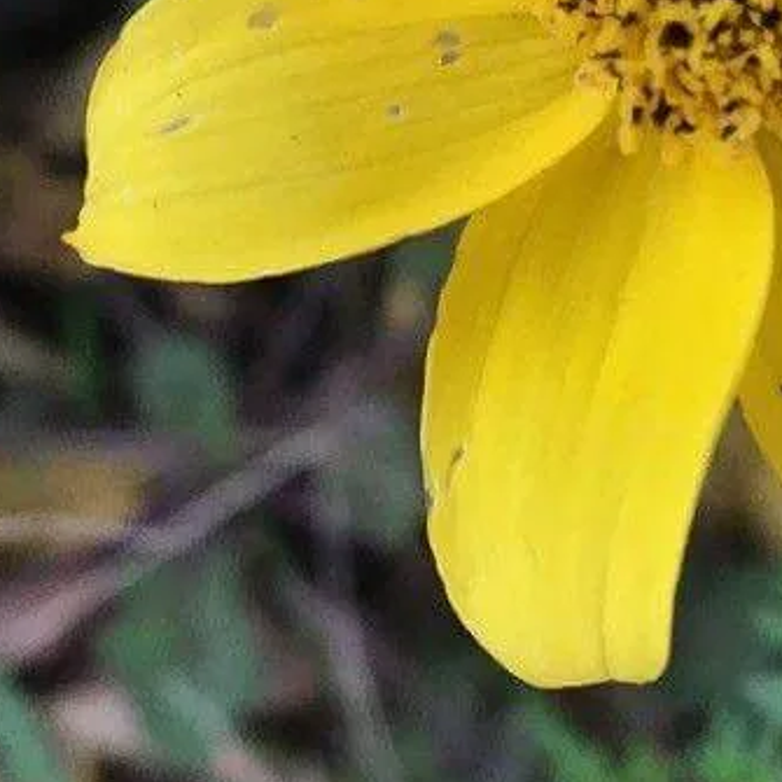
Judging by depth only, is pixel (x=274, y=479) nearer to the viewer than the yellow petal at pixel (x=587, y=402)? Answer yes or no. no
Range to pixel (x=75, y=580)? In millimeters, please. 184
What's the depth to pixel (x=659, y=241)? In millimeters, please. 123
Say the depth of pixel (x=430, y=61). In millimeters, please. 123
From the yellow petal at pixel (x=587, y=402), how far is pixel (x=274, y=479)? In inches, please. 2.6
